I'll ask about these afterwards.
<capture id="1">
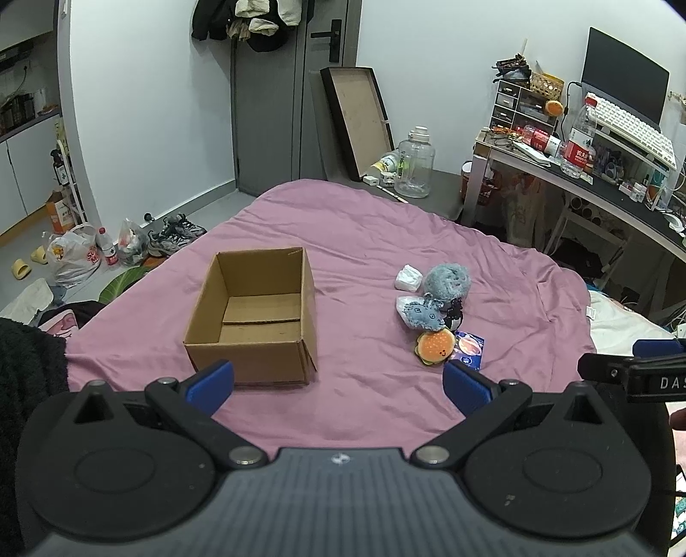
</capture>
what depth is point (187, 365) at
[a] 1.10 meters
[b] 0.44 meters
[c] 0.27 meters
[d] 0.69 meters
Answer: [b] 0.44 meters
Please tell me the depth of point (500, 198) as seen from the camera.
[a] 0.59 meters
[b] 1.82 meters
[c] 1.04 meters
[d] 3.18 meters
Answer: [c] 1.04 meters
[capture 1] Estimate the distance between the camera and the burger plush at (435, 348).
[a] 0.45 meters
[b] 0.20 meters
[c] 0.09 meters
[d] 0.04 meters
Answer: [a] 0.45 meters
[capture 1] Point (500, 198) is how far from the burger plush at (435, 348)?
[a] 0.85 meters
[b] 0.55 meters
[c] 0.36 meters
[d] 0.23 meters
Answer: [a] 0.85 meters
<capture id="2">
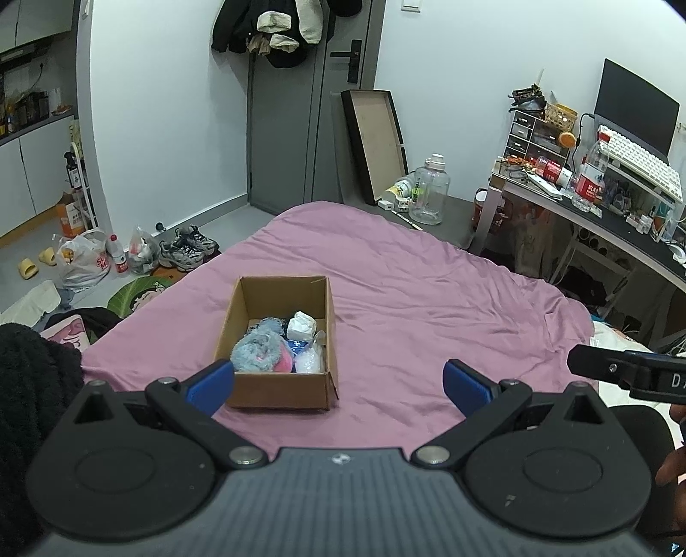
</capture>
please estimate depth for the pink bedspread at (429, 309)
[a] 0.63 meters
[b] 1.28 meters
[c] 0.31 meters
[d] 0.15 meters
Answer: [a] 0.63 meters
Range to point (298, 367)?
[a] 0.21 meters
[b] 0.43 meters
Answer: [b] 0.43 meters
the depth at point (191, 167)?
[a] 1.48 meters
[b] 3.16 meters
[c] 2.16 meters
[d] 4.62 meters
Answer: [a] 1.48 meters
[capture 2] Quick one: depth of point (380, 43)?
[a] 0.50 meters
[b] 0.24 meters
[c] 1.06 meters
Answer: [c] 1.06 meters
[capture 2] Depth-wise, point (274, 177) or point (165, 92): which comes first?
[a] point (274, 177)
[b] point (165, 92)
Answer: [b] point (165, 92)
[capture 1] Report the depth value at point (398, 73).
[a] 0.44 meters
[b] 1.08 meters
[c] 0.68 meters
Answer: [b] 1.08 meters
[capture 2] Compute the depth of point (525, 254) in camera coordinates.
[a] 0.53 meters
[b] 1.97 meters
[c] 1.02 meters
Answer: [c] 1.02 meters
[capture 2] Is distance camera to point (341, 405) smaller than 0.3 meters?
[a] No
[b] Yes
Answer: [a] No
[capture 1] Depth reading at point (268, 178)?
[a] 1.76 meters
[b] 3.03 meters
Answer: [a] 1.76 meters
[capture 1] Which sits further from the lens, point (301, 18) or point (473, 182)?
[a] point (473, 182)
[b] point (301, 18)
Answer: [b] point (301, 18)
